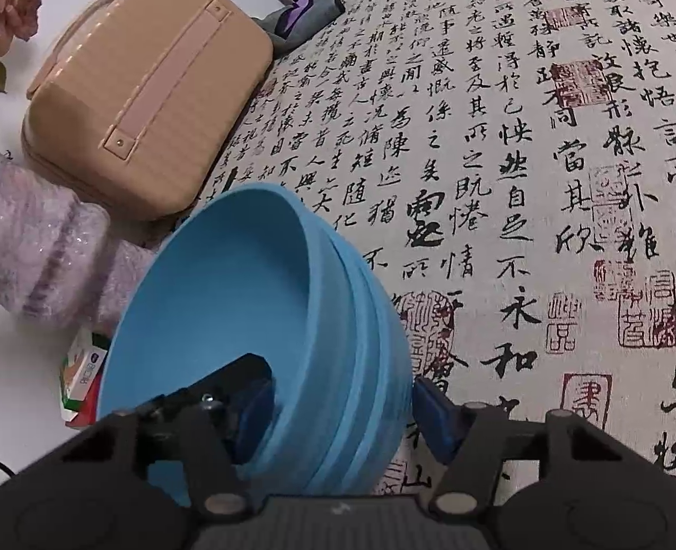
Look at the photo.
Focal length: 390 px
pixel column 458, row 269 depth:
21.5 cm
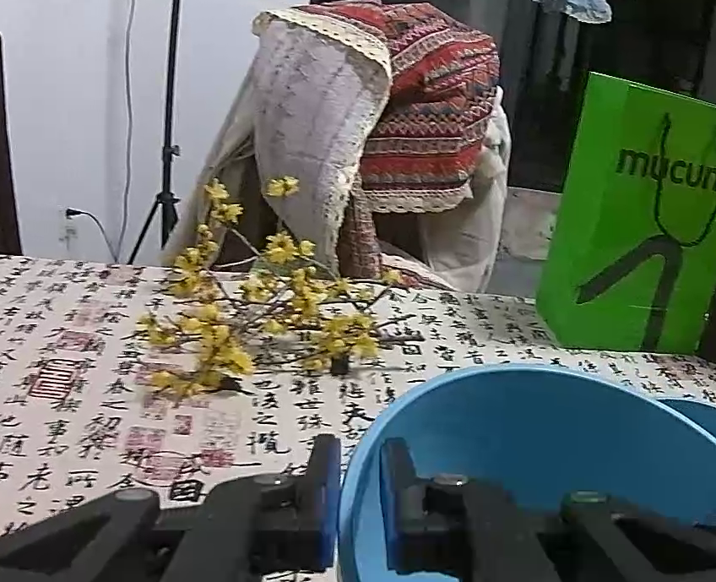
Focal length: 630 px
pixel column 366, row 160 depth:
114.4 cm
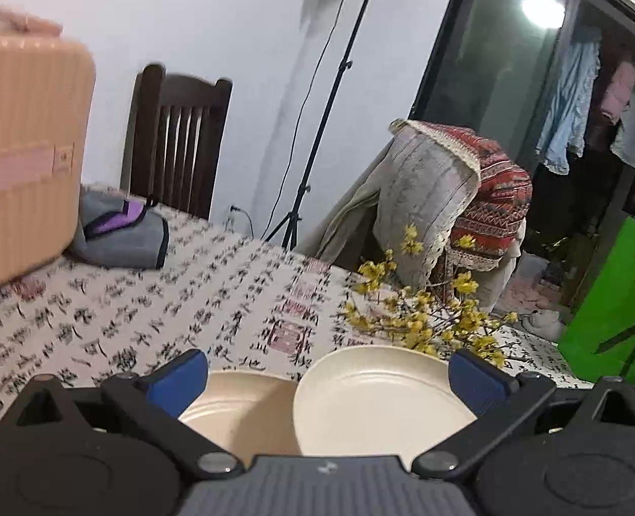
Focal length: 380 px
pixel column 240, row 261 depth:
54.1 cm
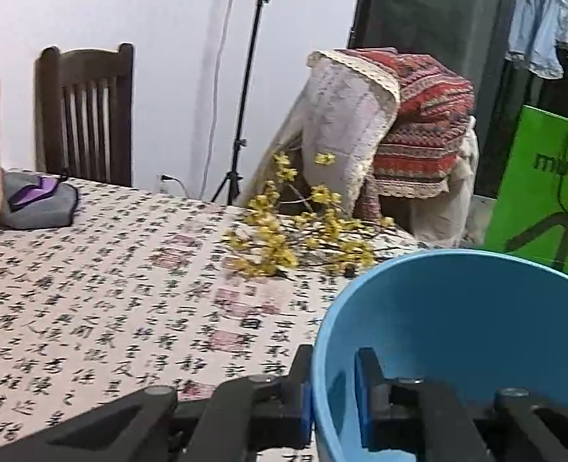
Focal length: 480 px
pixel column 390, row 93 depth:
114.8 cm
